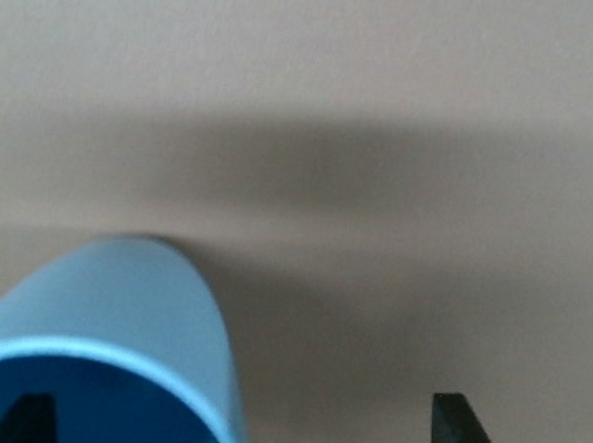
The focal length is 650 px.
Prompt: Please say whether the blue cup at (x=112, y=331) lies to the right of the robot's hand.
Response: no

